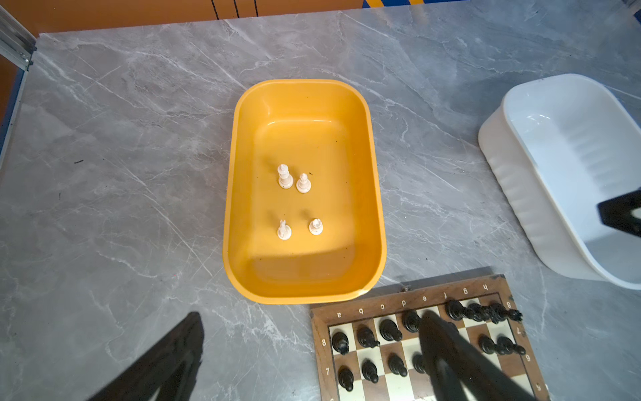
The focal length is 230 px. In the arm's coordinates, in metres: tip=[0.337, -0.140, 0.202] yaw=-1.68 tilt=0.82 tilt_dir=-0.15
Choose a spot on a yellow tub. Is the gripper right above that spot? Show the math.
Yellow tub: at (304, 83)
Spot straight below the gripper: (304, 303)
Gap right in the image ≈ 0.000 m
Gap up in the image ≈ 0.240 m
Image right, in the arm's axes = (cos(yaw), sin(yaw)) = (cos(-1.68), sin(-1.68)) = (-0.109, -0.994)
Image up, in the arm's axes = (-sin(yaw), cos(yaw)) = (0.994, -0.109)
Move = gap right × image right + gap up × image up = 0.000 × (-0.109, -0.994) + 0.240 × (0.994, -0.109) = (0.239, -0.026) m
New position = tip + move = (0.337, -0.140) + (0.239, -0.026) = (0.576, -0.166) m
Length of the move = √(0.239² + (-0.026)²) = 0.240 m
Lined up (within 0.02 m)? 0.240 ≥ 0.02, so no
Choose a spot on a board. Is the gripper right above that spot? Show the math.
Board: at (371, 309)
Spot straight below the gripper: (304, 303)
Gap right in the image ≈ 0.077 m
Gap up in the image ≈ -0.010 m
Image right, in the arm's axes = (cos(yaw), sin(yaw)) = (cos(-1.68), sin(-1.68)) = (-0.109, -0.994)
Image up, in the arm's axes = (-sin(yaw), cos(yaw)) = (0.994, -0.109)
Move = gap right × image right + gap up × image up = 0.077 × (-0.109, -0.994) + (-0.010) × (0.994, -0.109) = (-0.018, -0.075) m
New position = tip + move = (0.337, -0.140) + (-0.018, -0.075) = (0.319, -0.215) m
Length of the move = √((-0.018)² + (-0.075)²) = 0.077 m
Lined up (within 0.02 m)? 0.077 ≥ 0.02, so no
